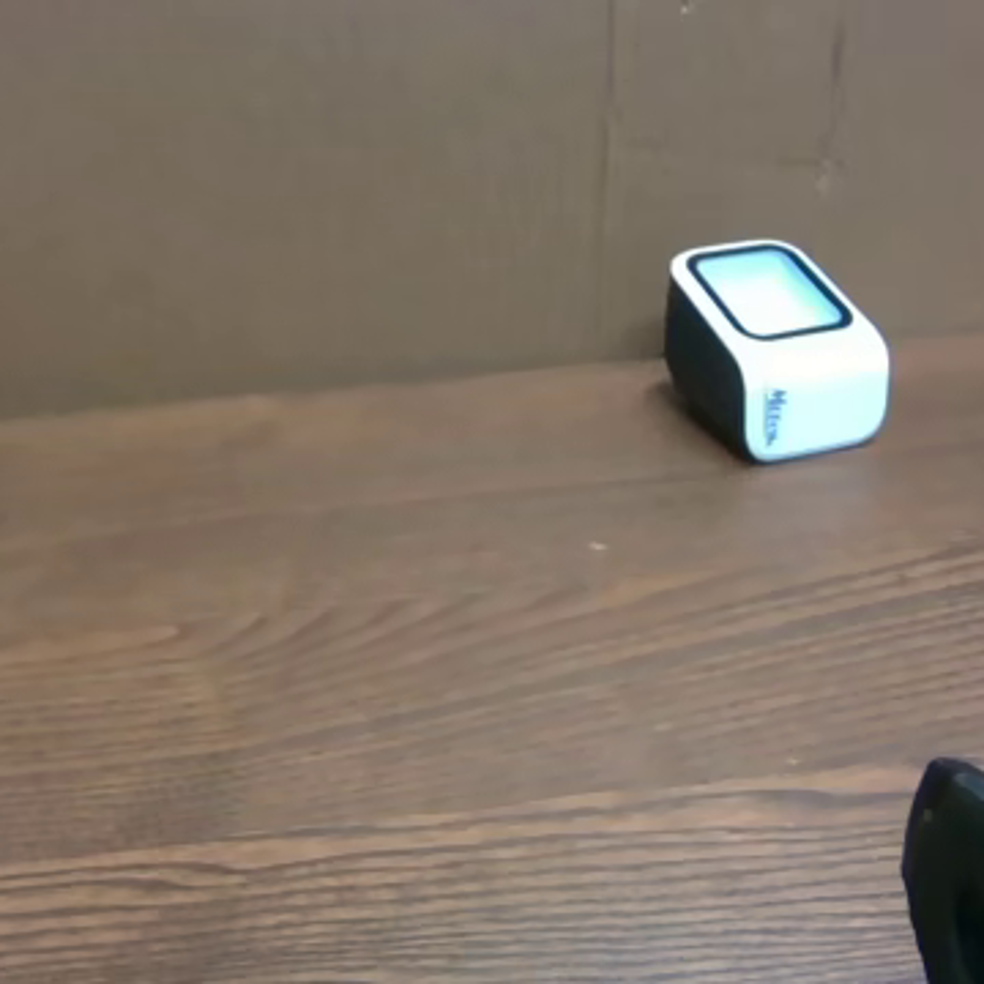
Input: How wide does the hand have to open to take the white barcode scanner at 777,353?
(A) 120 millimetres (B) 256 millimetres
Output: A
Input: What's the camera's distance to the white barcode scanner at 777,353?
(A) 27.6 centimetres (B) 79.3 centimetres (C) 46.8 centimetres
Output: C
